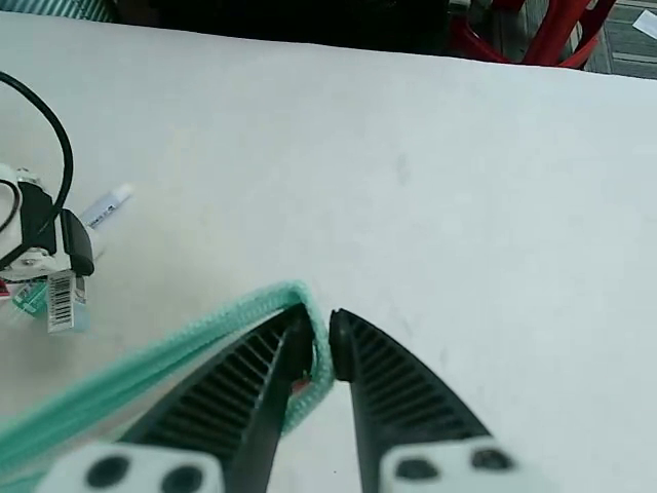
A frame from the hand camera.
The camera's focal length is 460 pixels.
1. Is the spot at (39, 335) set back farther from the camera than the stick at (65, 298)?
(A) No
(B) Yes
(B)
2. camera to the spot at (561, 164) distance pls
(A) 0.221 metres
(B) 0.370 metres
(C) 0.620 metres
(B)
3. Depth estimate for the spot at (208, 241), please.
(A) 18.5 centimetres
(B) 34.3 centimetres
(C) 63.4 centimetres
(B)
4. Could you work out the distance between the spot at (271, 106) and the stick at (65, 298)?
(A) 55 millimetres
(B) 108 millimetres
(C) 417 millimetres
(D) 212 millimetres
(D)
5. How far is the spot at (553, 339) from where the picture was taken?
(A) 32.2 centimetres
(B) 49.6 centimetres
(A)
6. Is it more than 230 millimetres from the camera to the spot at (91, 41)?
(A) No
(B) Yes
(B)
